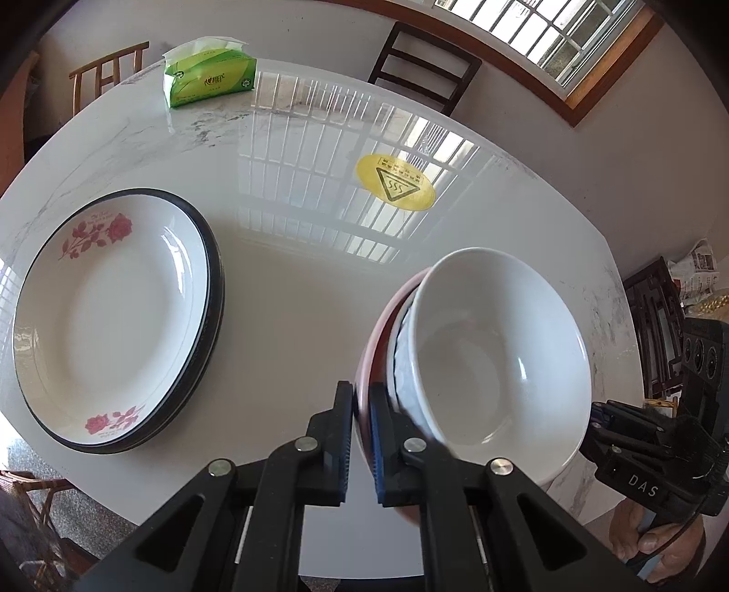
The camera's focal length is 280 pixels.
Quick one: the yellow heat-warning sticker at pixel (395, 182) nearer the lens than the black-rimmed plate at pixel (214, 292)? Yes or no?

no

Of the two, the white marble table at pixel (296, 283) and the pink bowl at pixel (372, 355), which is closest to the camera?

the pink bowl

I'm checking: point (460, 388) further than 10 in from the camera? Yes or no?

no

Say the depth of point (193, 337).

4.9 in

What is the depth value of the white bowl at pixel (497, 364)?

5.8 in

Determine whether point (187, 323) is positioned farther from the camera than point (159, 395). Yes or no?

yes

